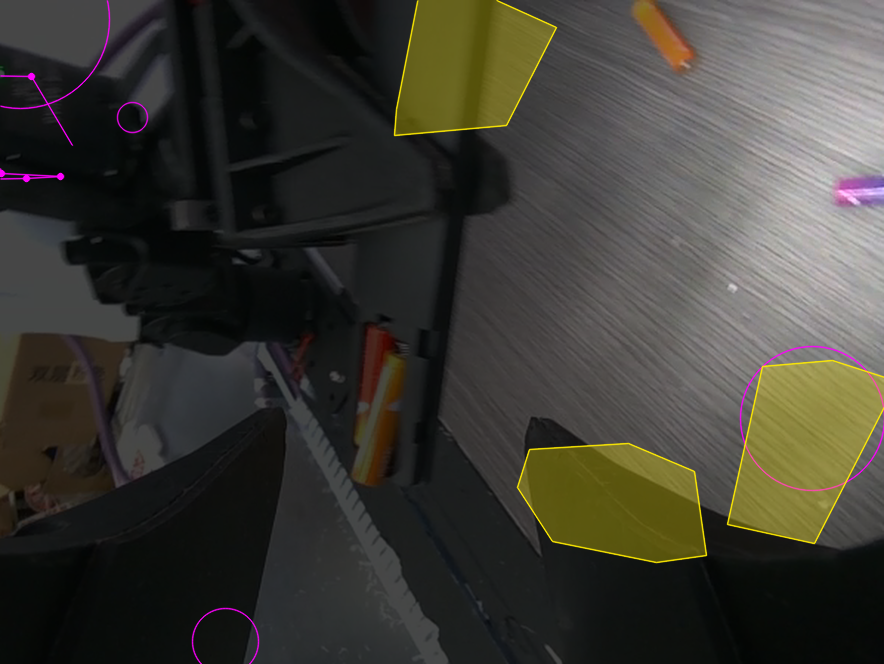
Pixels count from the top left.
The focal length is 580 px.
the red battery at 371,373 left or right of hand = Left.
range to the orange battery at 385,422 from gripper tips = 2.7 centimeters.
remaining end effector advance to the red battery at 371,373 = 2.9 centimeters.
